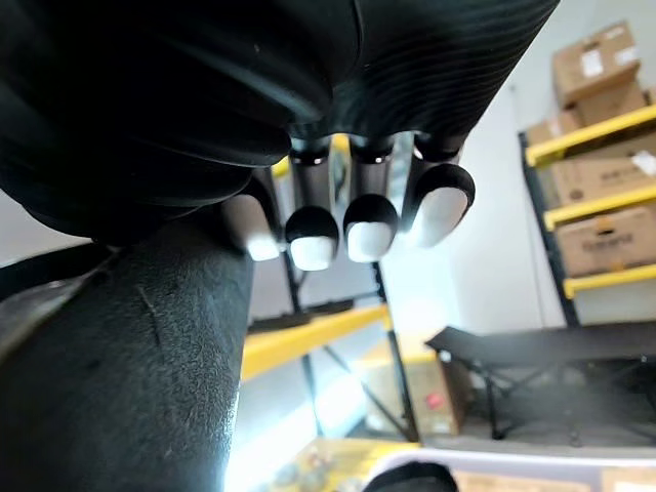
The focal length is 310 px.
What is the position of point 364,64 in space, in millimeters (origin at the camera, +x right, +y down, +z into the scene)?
(10, -43, 68)

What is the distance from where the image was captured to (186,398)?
3.80 inches

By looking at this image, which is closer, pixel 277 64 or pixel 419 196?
pixel 277 64

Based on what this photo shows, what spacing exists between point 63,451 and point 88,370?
19 mm

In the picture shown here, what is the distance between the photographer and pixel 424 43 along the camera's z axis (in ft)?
0.203

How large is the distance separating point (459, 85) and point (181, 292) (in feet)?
0.329

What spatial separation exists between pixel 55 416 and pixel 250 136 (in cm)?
6.9

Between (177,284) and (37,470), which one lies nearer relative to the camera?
(37,470)

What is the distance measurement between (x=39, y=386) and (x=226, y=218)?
75mm

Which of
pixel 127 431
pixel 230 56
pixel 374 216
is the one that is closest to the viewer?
pixel 230 56

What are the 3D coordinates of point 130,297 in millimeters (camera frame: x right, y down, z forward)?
(-55, 12, 90)

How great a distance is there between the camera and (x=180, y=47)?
0.046 metres

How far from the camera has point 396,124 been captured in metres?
0.087

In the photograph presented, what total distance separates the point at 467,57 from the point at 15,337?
0.108 metres

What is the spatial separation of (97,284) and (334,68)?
0.083 meters

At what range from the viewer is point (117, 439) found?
76 millimetres

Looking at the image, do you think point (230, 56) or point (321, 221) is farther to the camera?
point (321, 221)

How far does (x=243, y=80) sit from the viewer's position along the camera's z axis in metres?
0.055

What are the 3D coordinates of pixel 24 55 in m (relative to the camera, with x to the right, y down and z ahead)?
(-0.039, -0.027, 0.040)

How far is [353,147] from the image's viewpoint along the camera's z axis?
107 mm

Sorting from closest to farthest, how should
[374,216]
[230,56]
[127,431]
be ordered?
1. [230,56]
2. [127,431]
3. [374,216]

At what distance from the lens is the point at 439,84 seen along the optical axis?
0.236 feet

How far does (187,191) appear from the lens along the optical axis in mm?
68
